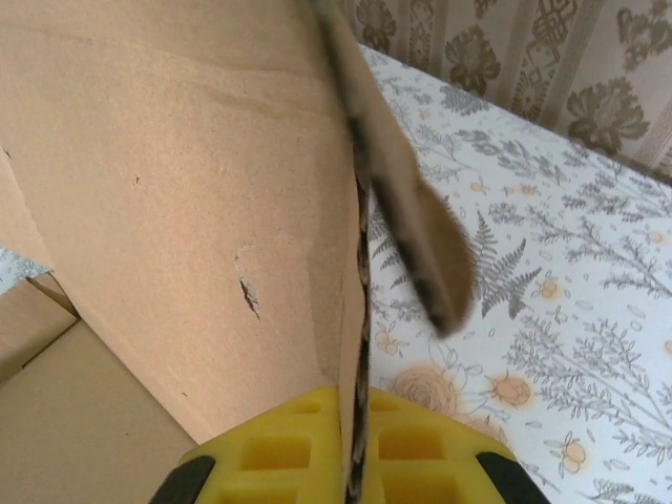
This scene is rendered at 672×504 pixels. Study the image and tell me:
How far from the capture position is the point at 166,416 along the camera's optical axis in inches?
10.28

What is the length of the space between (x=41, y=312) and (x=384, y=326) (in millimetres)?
247

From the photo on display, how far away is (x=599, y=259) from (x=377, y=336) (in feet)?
0.571

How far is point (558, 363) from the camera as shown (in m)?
0.261

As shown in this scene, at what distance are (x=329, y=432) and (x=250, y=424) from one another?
0.015 metres

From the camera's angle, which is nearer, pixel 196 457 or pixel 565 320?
pixel 196 457

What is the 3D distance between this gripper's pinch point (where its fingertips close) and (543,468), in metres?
0.198

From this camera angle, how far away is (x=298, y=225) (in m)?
0.086

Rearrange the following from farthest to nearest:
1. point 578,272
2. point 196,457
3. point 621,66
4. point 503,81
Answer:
point 503,81, point 621,66, point 578,272, point 196,457

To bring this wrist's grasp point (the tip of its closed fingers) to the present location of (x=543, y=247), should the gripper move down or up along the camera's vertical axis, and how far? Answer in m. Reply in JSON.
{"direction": "up", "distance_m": 0.039}

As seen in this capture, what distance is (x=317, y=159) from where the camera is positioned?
74 millimetres

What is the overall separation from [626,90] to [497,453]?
1.223ft

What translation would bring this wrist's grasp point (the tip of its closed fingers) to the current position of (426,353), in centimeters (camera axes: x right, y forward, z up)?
(5.8, 18.2, -3.3)

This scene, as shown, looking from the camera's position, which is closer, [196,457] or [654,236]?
[196,457]

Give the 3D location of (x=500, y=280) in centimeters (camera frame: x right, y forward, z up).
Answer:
(11.8, 30.0, -2.1)

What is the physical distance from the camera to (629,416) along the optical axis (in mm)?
239

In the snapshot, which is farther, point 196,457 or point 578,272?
point 578,272

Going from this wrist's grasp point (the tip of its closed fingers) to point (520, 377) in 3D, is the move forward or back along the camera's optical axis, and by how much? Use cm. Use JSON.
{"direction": "forward", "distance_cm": 16.6}

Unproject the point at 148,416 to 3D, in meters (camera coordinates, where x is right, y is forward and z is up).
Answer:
(-0.123, 0.262, -0.106)

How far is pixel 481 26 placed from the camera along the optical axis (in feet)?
1.280

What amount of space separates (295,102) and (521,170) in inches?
13.20

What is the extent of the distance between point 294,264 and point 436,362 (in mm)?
205

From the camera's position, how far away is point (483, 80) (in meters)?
0.425

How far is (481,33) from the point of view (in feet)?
1.293

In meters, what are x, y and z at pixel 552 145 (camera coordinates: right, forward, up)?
(0.195, 0.371, 0.097)

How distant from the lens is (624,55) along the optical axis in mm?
314

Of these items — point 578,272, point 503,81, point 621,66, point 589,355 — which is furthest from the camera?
point 503,81
